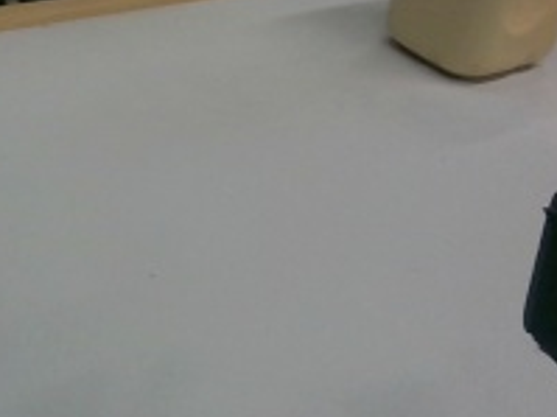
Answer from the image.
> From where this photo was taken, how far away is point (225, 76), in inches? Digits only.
14.2
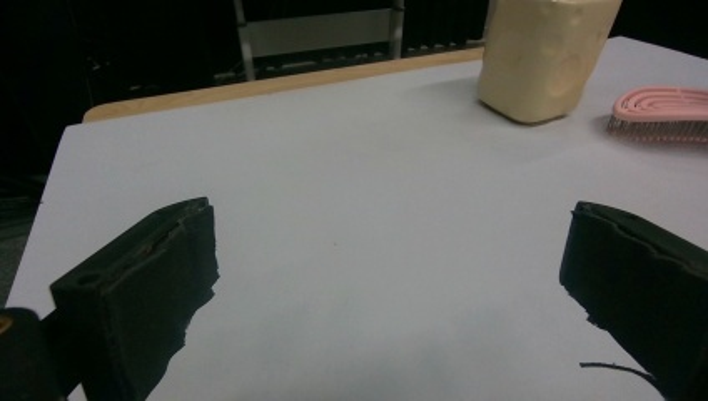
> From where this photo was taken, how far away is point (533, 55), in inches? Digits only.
12.3
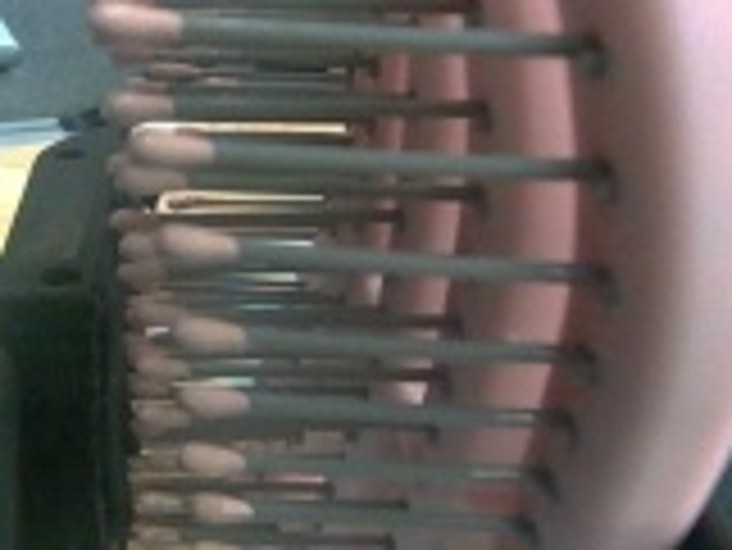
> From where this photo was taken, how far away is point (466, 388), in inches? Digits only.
2.7
